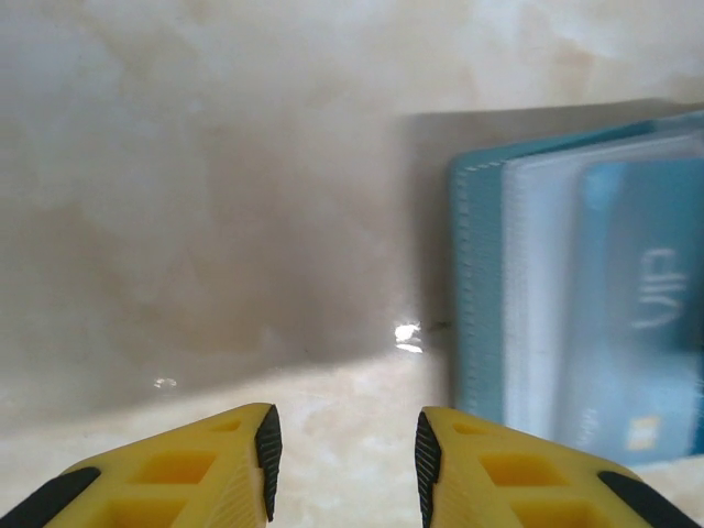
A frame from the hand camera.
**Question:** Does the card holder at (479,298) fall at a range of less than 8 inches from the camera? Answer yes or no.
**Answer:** Yes

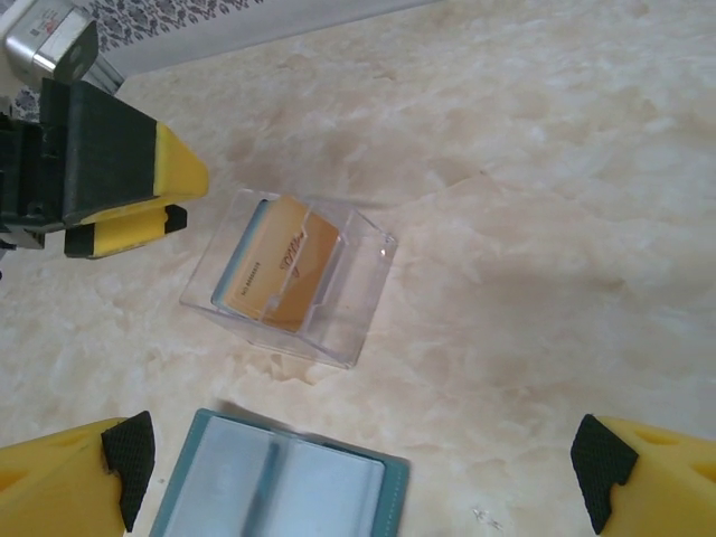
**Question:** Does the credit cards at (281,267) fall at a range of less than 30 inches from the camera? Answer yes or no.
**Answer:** Yes

